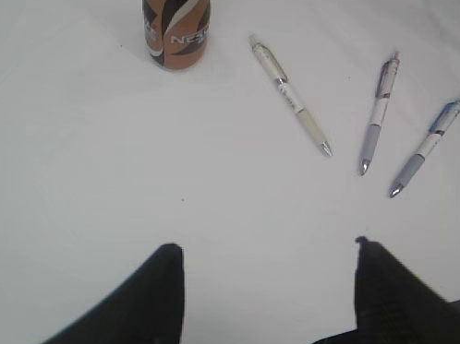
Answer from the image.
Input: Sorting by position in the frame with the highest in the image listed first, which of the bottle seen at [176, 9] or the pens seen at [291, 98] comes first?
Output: the bottle
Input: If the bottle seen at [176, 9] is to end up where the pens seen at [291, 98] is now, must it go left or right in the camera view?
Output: right
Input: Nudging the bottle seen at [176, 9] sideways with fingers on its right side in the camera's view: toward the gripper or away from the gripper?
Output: away from the gripper
